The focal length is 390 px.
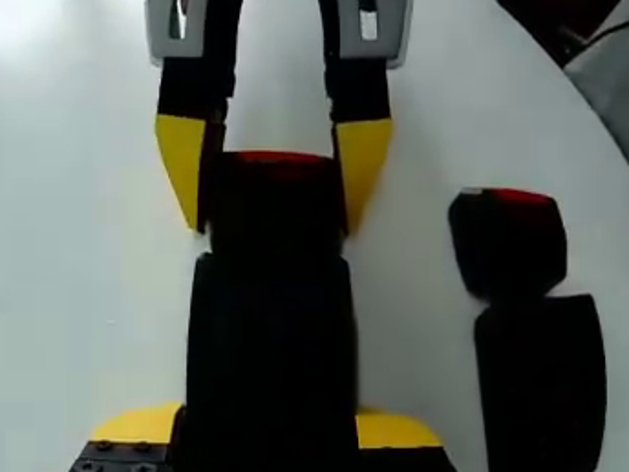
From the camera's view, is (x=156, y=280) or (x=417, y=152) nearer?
(x=156, y=280)

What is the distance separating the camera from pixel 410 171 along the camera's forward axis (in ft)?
0.645

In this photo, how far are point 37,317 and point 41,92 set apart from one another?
0.171m

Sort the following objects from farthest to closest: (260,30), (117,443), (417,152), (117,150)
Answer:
(260,30), (417,152), (117,150), (117,443)

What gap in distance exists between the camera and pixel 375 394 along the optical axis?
13.7cm

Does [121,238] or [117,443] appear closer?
[117,443]

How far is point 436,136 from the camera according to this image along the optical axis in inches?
8.41

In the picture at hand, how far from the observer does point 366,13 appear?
12.9 centimetres

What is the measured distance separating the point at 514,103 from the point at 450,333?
18.9 centimetres

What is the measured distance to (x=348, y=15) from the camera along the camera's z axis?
12.3 cm

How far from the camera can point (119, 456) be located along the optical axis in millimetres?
73

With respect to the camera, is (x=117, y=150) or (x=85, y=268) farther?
(x=117, y=150)

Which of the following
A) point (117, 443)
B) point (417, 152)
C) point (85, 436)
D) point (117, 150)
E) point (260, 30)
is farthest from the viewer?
point (260, 30)

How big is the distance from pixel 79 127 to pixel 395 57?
0.588ft

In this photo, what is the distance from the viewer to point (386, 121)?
137 millimetres

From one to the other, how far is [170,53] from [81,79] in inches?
5.79

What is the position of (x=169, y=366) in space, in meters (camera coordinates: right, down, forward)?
(-0.053, 0.050, 0.132)

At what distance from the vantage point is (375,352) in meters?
0.145

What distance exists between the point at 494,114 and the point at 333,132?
0.156 meters

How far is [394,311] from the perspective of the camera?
0.155 m

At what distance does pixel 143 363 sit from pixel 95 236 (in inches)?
2.54

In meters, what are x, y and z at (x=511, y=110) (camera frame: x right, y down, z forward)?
(0.143, -0.086, 0.241)

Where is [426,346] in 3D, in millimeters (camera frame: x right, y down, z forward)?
(46, 44, 148)
